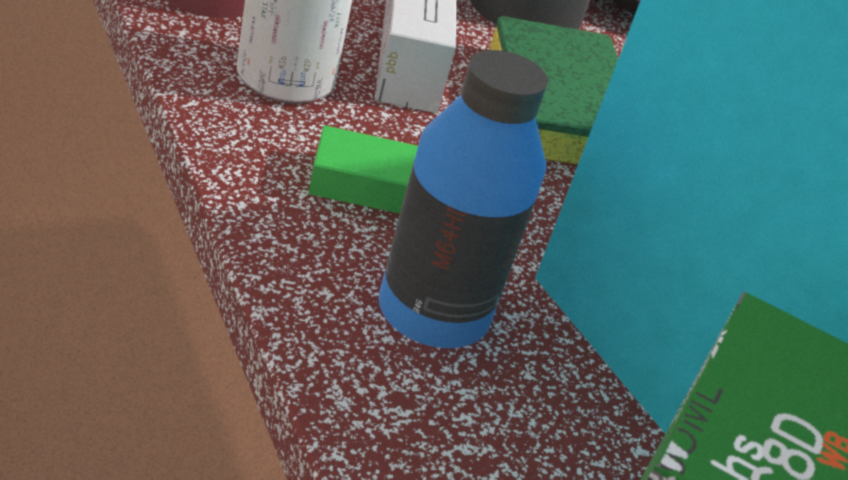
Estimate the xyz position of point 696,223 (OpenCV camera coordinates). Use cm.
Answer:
(10.3, -0.6, 41.6)

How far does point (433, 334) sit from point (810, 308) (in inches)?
5.97

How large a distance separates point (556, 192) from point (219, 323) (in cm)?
110.2

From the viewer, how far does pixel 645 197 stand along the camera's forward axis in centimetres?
43.8

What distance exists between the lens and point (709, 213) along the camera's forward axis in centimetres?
40.9

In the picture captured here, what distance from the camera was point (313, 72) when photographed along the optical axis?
56.3cm

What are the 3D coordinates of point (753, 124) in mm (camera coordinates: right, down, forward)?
(115, -40, 384)

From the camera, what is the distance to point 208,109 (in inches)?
21.89

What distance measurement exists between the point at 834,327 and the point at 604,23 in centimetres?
40.2

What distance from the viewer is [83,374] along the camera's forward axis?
4.823 ft

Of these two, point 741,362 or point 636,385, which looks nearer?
point 741,362

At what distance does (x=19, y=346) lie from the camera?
148.2 cm

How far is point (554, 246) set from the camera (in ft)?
1.620

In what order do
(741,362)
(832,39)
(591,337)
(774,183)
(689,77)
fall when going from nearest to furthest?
1. (741,362)
2. (832,39)
3. (774,183)
4. (689,77)
5. (591,337)

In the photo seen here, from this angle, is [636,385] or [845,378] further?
[636,385]

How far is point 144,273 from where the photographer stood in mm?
1642

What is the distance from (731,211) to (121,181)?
4.987 ft
